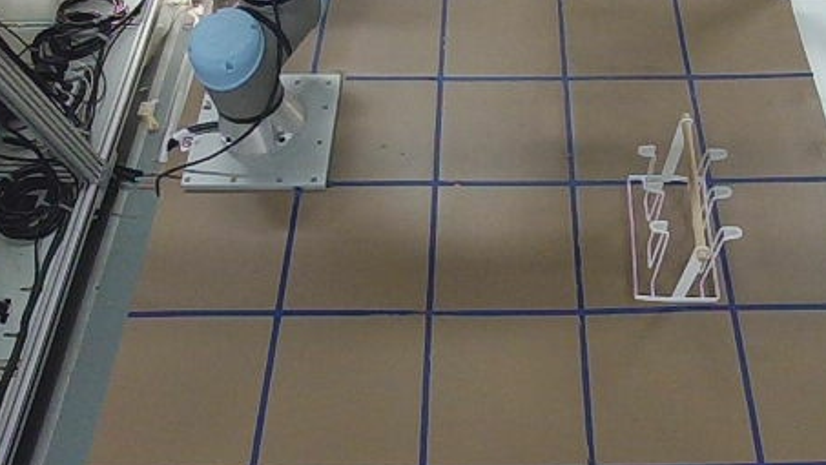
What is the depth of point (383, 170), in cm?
119.3
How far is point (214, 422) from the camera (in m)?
0.98
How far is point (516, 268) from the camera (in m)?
1.10
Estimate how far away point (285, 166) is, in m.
1.19
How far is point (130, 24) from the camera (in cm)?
228.6
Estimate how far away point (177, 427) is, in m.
0.98
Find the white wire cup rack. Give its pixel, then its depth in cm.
(677, 239), 111.8 cm
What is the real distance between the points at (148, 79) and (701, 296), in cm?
200.2
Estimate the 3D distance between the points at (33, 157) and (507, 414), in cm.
171.6
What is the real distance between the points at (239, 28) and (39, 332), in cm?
122.0
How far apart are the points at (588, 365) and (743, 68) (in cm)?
67.6
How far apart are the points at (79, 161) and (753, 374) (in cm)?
185.3
